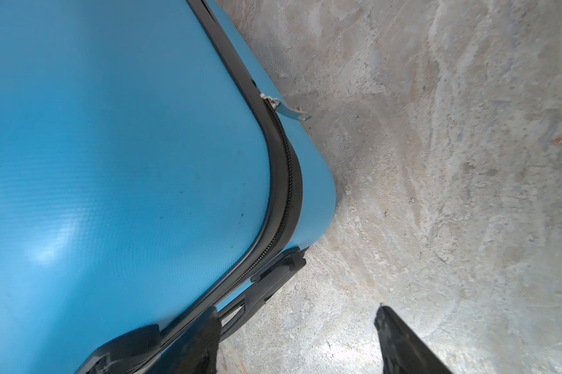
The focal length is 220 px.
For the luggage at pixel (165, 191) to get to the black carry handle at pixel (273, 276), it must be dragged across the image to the right.
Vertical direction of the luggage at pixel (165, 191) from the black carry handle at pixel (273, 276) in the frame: up
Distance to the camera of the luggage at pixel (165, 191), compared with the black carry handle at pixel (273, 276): closer.
